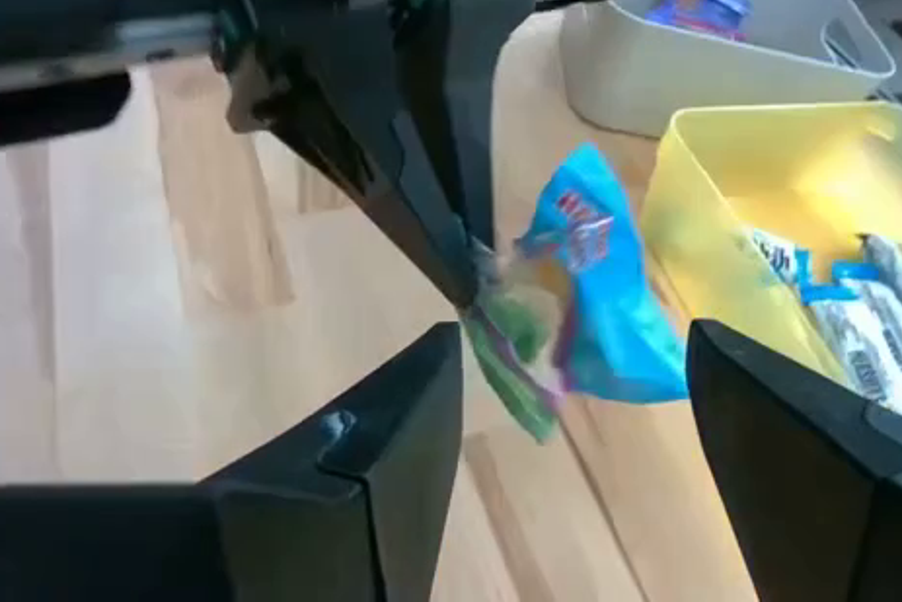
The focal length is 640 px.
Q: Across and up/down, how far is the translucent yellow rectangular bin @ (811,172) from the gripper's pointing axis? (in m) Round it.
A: 0.17 meters to the right; 0.04 meters down
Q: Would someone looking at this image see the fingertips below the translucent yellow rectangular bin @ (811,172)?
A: yes
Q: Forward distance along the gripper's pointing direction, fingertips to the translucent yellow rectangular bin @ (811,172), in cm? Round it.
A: 31 centimeters
